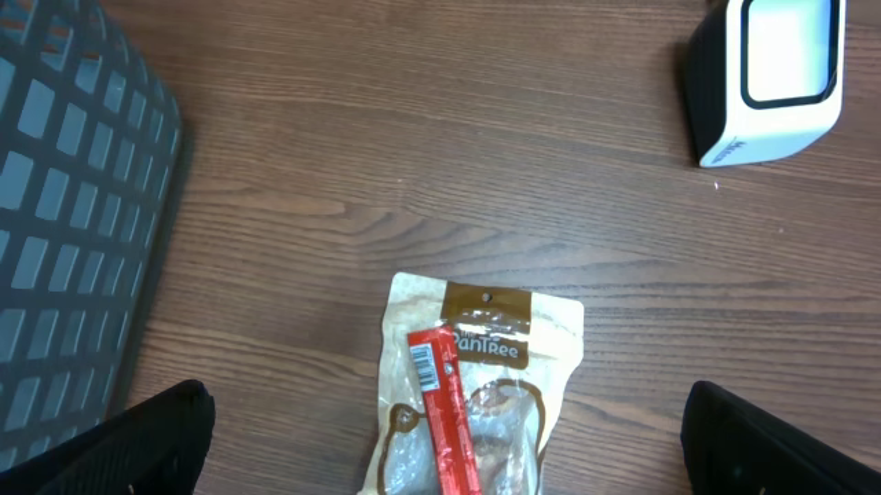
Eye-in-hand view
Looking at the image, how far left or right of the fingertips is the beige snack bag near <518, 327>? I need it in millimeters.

59mm to the right

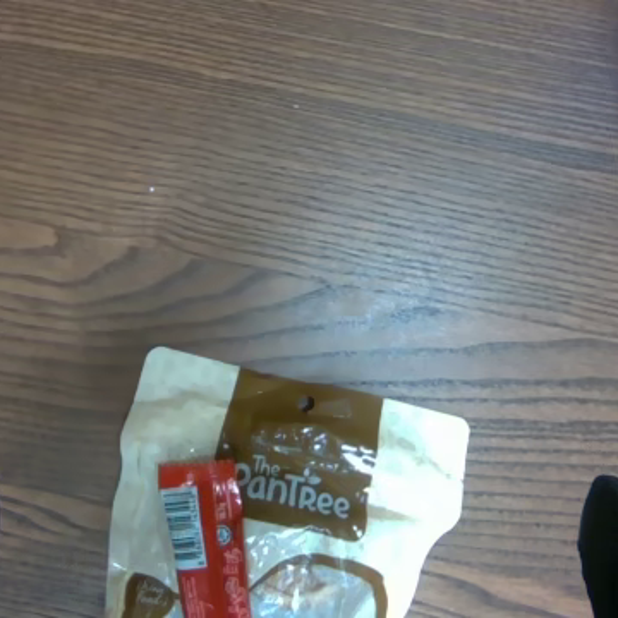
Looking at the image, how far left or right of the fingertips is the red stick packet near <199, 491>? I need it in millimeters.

32mm to the left

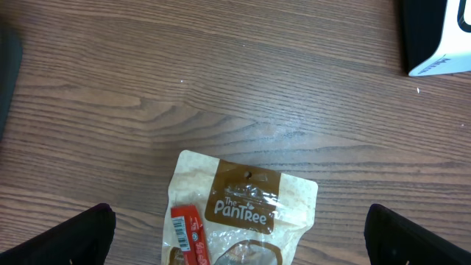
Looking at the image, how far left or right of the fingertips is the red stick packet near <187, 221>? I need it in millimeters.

47mm to the left

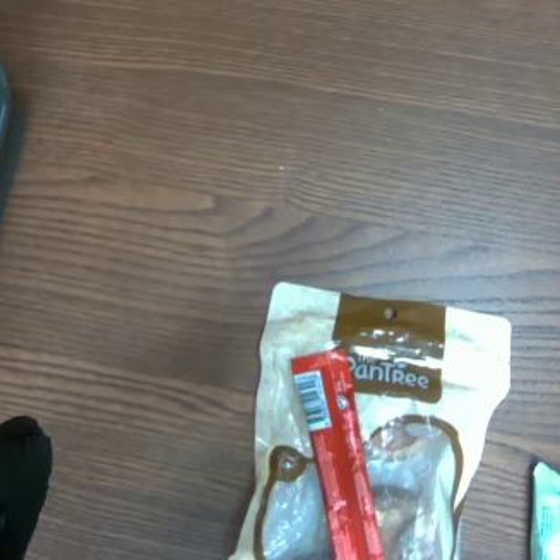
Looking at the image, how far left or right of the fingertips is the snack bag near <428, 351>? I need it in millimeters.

58mm to the right

